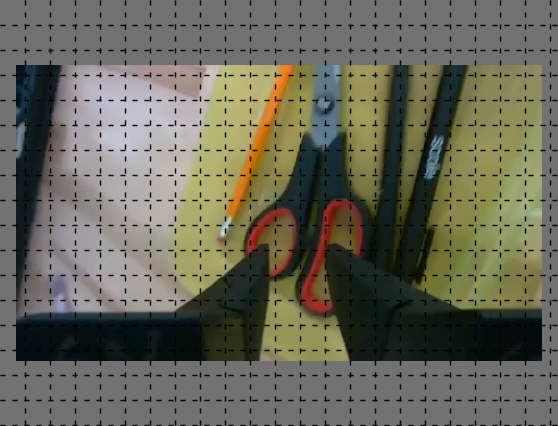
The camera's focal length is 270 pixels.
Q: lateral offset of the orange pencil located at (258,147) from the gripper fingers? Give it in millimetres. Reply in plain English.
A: Seen from the wrist camera, the orange pencil located at (258,147) is offset from the fingertips by 23 mm left.
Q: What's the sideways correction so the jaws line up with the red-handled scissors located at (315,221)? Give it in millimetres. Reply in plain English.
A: Compared with the fingertips, the red-handled scissors located at (315,221) sit off to the side by 11 mm right.
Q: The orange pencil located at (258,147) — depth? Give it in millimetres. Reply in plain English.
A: The estimated depth of the orange pencil located at (258,147) from the camera is 169 mm.
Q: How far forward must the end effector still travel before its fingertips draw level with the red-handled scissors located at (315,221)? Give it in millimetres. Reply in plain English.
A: Counting only the direction the gripper points, the red-handled scissors located at (315,221) are ahead of the jaw tips by 41 mm.
